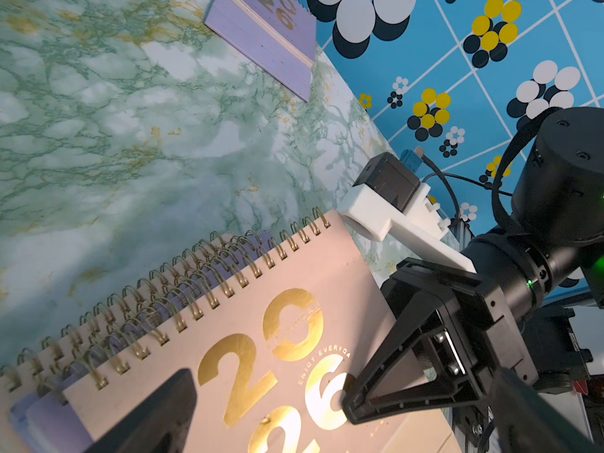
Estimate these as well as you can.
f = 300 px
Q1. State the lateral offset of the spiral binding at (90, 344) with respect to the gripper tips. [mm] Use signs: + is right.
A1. -129

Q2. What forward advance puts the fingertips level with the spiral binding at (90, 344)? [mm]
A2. 49

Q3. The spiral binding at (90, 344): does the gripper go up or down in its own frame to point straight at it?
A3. down

